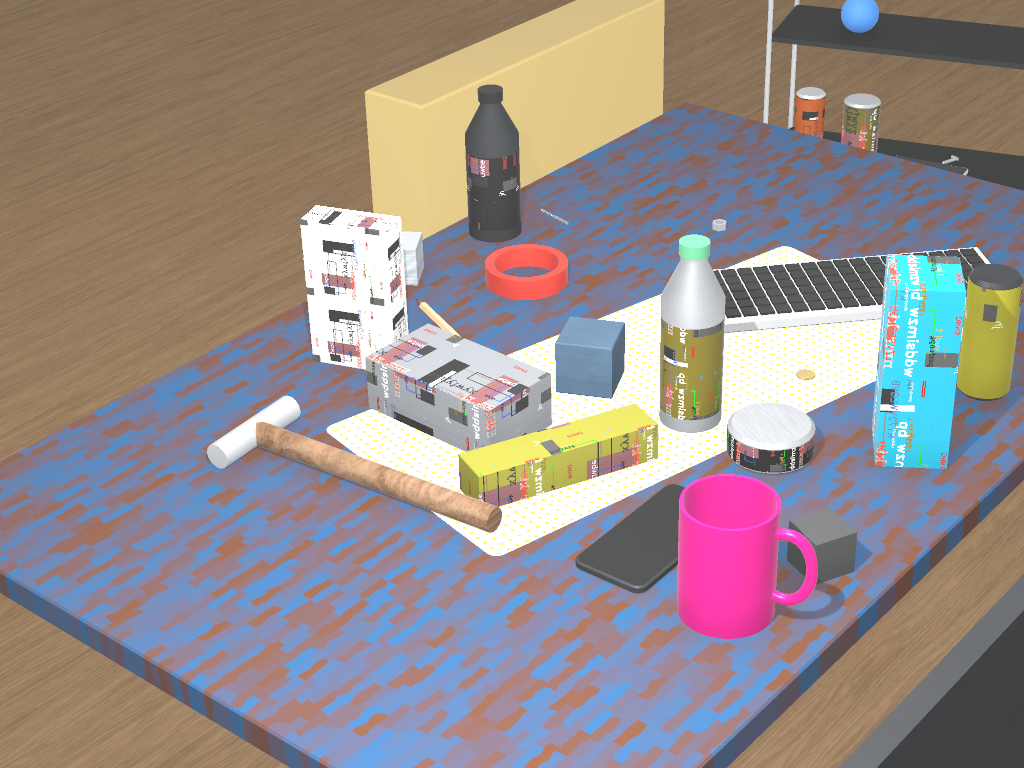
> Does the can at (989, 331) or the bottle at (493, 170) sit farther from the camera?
The bottle.
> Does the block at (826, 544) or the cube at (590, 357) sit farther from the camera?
The cube.
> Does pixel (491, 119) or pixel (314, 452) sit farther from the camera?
Pixel (491, 119).
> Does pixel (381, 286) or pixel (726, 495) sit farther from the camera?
Pixel (381, 286).
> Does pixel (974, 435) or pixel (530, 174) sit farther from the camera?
Pixel (530, 174).
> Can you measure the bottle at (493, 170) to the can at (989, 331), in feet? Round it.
Approx. 2 feet.
